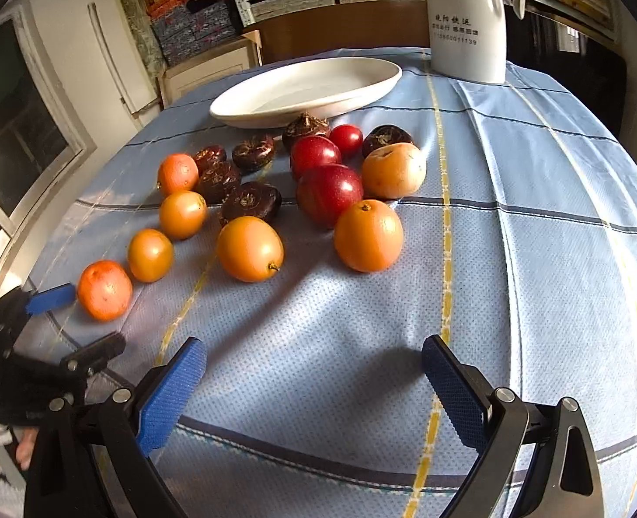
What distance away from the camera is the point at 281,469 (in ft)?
0.297

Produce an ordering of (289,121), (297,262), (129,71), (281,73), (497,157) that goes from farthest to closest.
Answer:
(129,71)
(281,73)
(289,121)
(497,157)
(297,262)

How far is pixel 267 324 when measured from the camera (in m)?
0.137

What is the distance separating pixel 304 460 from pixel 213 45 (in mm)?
1673

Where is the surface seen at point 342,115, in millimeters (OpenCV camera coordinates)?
(27, -160, 270)

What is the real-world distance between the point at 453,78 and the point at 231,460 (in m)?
0.523

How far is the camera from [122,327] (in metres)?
0.158

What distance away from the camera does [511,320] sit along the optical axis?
0.110 metres

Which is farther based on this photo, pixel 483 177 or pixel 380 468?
pixel 483 177

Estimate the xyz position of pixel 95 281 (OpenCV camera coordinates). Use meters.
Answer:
(-0.157, 0.015, 0.142)

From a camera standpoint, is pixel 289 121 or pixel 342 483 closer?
pixel 342 483

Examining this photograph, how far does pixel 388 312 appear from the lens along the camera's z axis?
0.131 meters

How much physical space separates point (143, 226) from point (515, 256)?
1.033 ft

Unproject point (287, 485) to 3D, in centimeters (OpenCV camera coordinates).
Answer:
(-1.3, 9.8, 8.5)

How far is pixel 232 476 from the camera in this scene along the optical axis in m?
0.090

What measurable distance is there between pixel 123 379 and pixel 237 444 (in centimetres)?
9.5

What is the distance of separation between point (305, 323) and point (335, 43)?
4.128 feet

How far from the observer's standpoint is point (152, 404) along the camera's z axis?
62 mm

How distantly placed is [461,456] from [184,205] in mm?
225

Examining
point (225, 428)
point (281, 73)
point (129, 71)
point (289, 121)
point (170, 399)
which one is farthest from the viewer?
point (129, 71)

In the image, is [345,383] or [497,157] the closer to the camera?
[345,383]

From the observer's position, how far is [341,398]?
0.355ft

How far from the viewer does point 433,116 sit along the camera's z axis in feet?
0.808
